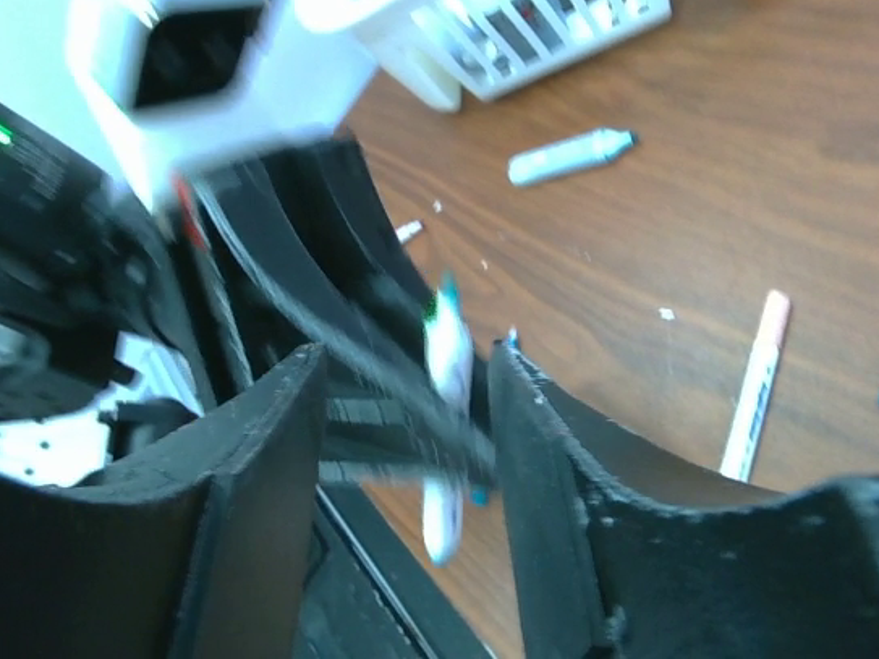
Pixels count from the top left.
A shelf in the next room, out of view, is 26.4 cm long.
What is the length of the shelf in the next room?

The shelf in the next room is 26.4 cm long.

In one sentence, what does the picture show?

It shows dark gripper jaws and other black mechanical parts over a wood-grain surface where pens or markers are scattered near a white slatted container.

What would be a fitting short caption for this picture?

Robotic grippers above scattered pens

Quick check: fingertips to the thick light blue pen at pixel (570,157), along the approach axis, how far, in m? Number only.

0.293

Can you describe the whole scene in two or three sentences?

A wrist or gripper camera looks down at a brown wood-grain surface with several pens or markers lying on it, including a light blue one and a white one with a pale pink end. Dark gripper jaws fill the bottom of the view, and blurry black mechanical parts take up much of the left side. Part of a white slatted basket or container is visible at the top.

Looking at the image, does the white pen at pixel (755,384) sit to the right of the end effector? Return a boolean.

true

